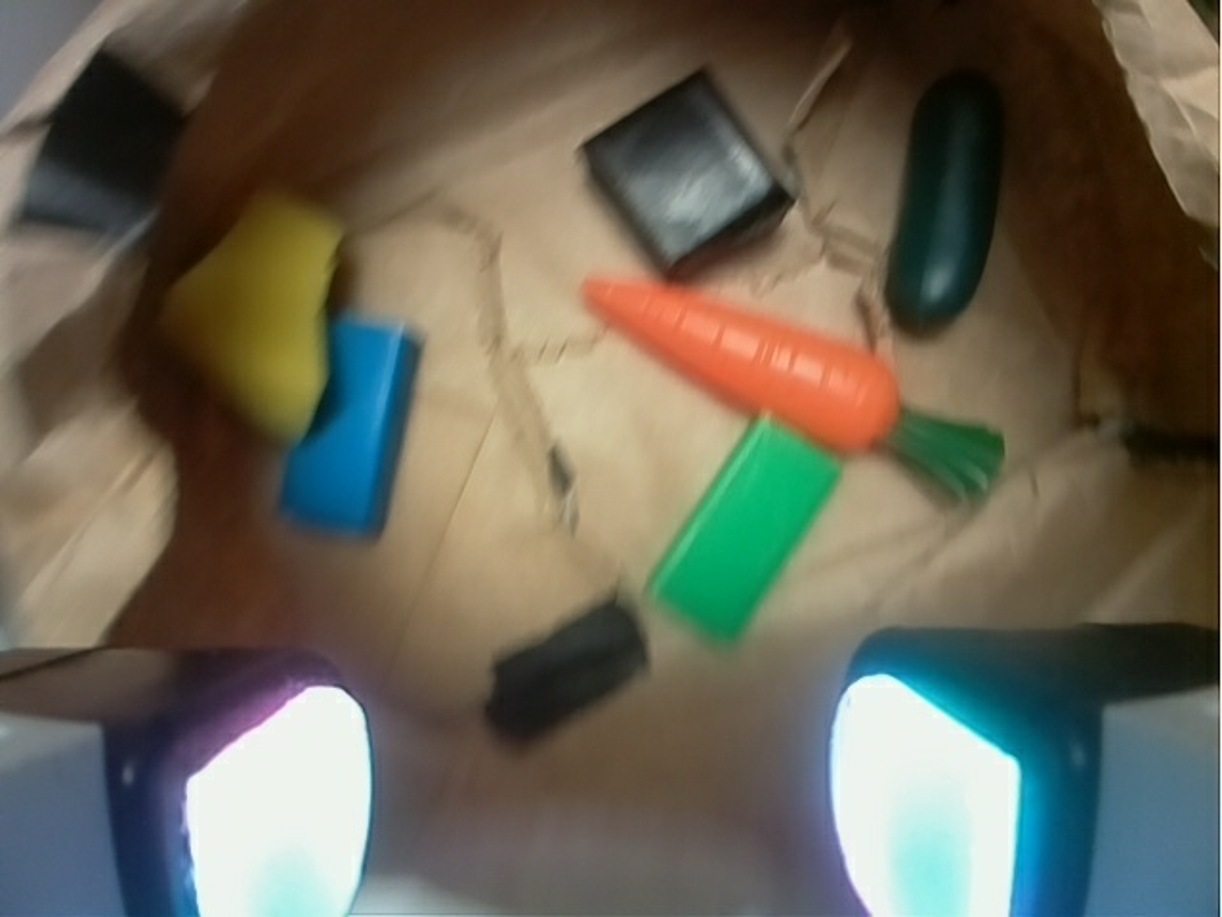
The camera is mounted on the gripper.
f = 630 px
From what you can see, is the small black block at (566, 667) narrow enough to fit between fingers opened to 5 cm?

Yes

Compared to the small black block at (566, 667), is the black square down or up on screen?

Up

How must the small black block at (566, 667) translate in the camera frame (left/right, up/down, forward/back) to arrive where the green flat block at (747, 530) is?

Right by 5.4 cm, up by 4.5 cm and back by 1.1 cm

